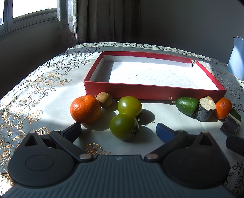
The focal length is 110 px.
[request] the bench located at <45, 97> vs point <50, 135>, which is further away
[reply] the bench located at <45, 97>
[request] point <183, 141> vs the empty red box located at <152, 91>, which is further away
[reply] the empty red box located at <152, 91>
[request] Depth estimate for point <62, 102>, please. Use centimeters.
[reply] approximately 19.0 cm
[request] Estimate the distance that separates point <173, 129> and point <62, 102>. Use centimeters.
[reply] approximately 19.1 cm
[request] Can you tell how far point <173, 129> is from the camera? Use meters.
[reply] approximately 0.149 m
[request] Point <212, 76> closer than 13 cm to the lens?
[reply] nope
